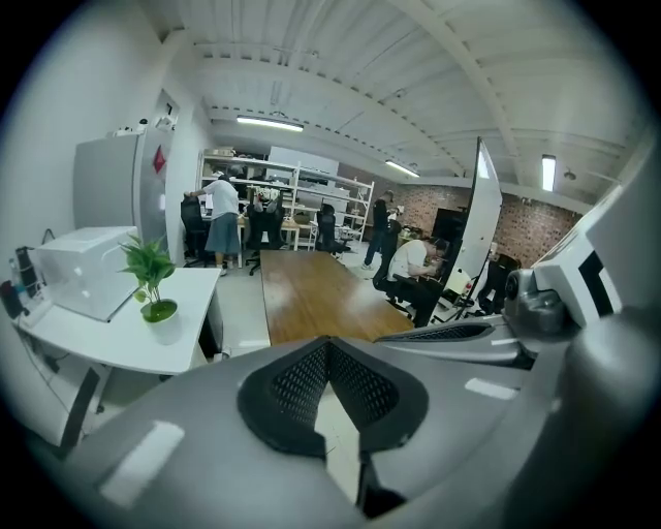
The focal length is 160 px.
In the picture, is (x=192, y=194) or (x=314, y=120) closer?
(x=192, y=194)

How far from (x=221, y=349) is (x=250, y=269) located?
4.868ft

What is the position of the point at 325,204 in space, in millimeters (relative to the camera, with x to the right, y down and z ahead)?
(-72, -907, 2369)

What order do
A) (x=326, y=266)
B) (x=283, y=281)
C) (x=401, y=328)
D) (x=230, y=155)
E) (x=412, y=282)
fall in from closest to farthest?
(x=401, y=328)
(x=283, y=281)
(x=326, y=266)
(x=412, y=282)
(x=230, y=155)

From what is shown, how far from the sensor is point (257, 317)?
1.464 m

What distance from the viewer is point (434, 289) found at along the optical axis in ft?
4.774

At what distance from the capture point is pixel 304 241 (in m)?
3.350

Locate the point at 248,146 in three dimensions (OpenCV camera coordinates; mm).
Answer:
(-1841, -2594, 2786)

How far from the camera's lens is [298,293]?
71.2 centimetres

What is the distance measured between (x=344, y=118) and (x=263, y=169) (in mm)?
1937

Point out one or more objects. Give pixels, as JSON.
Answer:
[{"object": "plant", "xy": [152, 288]}]

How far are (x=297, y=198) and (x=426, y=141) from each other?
9.795 ft

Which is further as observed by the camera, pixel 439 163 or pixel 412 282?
pixel 439 163

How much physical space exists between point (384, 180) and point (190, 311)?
5.286 m

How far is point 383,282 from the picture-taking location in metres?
1.614

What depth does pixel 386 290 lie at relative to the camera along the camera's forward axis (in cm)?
159.0

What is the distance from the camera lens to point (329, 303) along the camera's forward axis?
0.694 metres

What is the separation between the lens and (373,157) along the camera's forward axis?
11.646 feet
